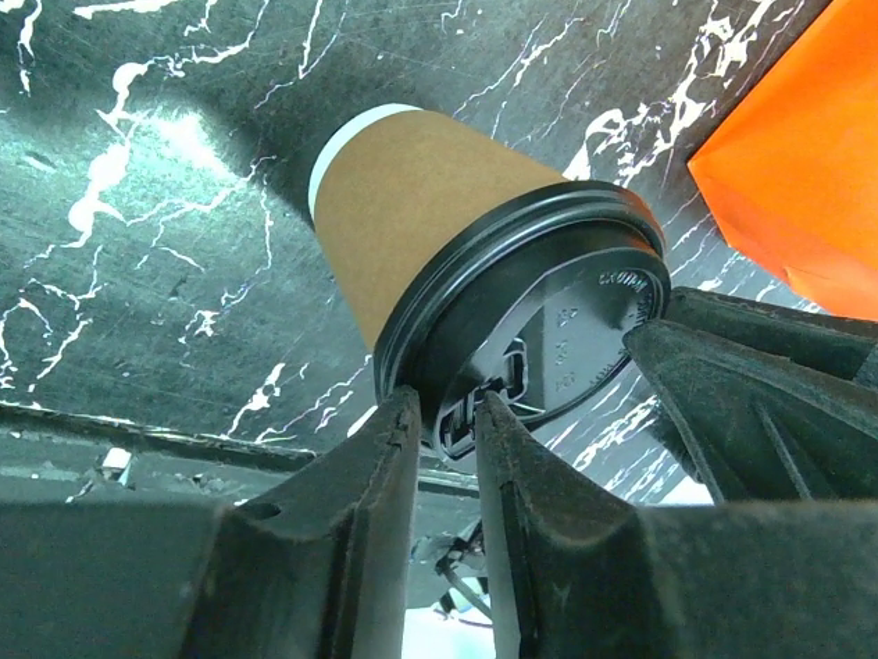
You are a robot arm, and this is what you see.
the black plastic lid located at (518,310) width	2.9 inches.
